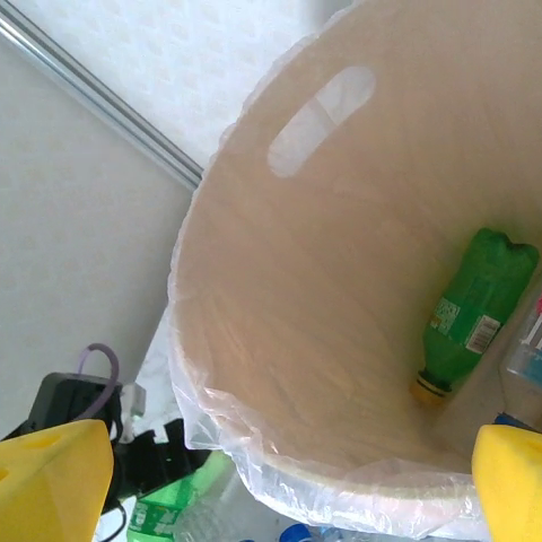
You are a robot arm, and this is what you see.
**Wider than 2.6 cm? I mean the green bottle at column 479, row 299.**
yes

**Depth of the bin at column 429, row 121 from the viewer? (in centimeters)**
It's roughly 30.4 cm from the lens.

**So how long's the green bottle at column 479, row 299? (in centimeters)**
around 15.7 cm

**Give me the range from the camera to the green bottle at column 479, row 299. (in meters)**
0.362 m, roughly.

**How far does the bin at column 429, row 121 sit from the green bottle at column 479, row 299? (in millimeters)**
About 150 mm.

